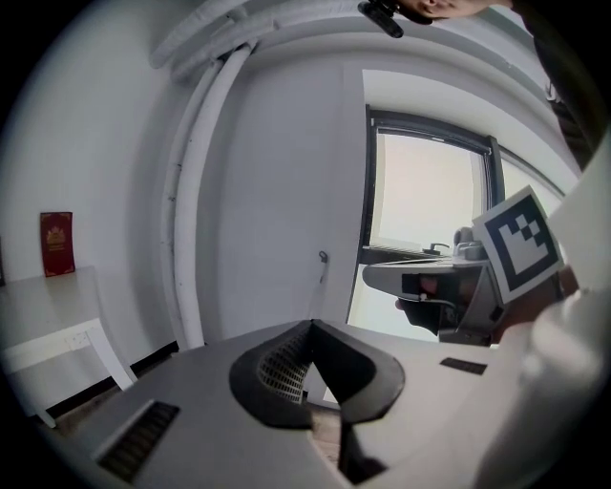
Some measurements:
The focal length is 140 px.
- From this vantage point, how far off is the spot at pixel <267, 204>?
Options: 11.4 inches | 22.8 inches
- 22.8 inches
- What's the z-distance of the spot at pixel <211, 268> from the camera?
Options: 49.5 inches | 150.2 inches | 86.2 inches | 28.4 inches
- 28.4 inches
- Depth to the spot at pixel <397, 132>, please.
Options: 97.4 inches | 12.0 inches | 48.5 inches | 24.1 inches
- 24.1 inches
